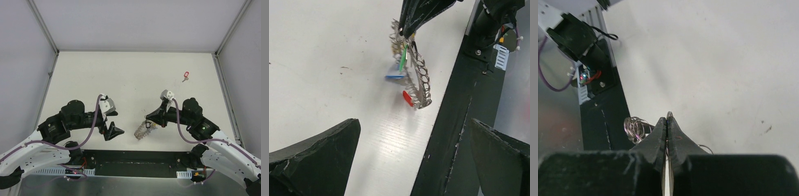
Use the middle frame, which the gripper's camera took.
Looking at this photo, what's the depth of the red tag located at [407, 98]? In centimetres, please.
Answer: approx. 41.1cm
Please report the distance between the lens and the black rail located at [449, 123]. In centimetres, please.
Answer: approx. 40.3cm
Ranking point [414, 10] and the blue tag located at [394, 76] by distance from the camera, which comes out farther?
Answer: the blue tag located at [394, 76]
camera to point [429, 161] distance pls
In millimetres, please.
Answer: approx. 377mm
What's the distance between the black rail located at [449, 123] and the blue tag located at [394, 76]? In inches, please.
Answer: approx. 6.3in
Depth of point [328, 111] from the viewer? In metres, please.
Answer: approx. 0.401m
